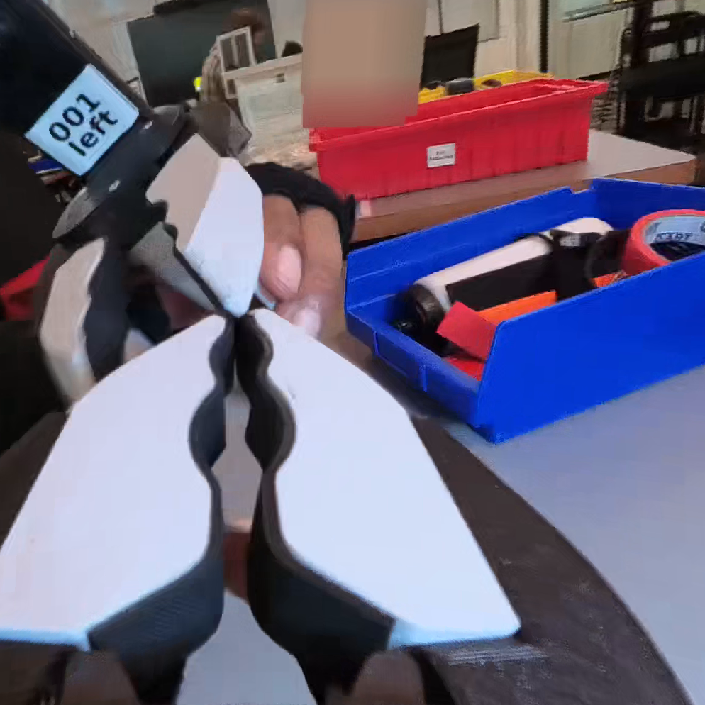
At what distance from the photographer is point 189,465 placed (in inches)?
3.20

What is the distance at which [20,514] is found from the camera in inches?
2.73

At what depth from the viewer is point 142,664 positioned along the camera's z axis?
0.215 ft

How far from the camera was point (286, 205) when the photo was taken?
0.757 feet

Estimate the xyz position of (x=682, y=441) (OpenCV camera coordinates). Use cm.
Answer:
(20.3, 5.8, 41.8)

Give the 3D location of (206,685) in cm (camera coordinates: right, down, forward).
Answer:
(-7.7, 16.8, 27.7)

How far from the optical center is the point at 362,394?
10.1 cm

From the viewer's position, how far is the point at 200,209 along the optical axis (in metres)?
0.144

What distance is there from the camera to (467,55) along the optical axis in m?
4.146

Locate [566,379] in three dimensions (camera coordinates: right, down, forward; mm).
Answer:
(137, 19, 428)

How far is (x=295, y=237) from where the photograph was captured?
21.6cm

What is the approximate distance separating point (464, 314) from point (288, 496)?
0.405 m

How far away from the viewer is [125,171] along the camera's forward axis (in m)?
0.206
